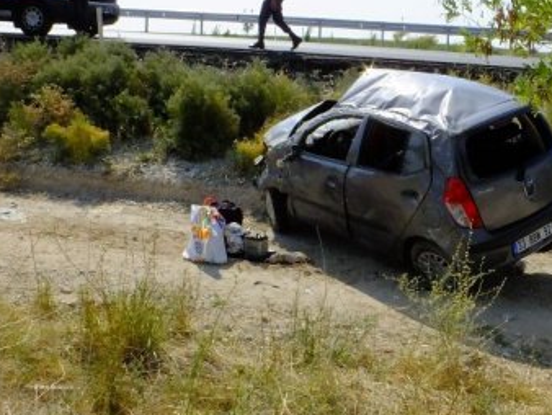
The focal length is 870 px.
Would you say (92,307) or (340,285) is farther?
(340,285)

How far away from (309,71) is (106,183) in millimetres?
4670

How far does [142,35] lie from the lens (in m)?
27.8

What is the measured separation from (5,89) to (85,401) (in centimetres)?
1024

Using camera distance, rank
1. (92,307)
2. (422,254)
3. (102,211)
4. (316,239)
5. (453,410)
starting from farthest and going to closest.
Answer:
(102,211)
(316,239)
(422,254)
(92,307)
(453,410)

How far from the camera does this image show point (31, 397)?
4957 millimetres

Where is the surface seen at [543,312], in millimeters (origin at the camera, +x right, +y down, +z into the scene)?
(2506, 991, 7997)

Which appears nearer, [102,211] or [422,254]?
[422,254]

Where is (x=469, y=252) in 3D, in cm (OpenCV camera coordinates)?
(174, 40, 772)

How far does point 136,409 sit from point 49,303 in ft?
7.67

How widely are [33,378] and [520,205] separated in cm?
454

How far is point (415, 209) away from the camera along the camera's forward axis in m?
8.08

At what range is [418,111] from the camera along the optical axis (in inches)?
326

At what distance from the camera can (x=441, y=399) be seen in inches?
215

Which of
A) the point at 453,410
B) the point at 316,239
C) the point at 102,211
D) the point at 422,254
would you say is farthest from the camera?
the point at 102,211

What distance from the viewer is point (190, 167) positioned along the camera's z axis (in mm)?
12692

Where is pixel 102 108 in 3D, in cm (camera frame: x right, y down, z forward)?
(-267, -153, 1384)

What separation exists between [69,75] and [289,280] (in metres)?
7.01

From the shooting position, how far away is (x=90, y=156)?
13.1 metres

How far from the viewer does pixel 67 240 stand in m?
10.2

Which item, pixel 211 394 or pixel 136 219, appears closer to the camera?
pixel 211 394

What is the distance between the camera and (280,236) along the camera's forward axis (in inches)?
404

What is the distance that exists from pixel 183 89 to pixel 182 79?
0.62 m
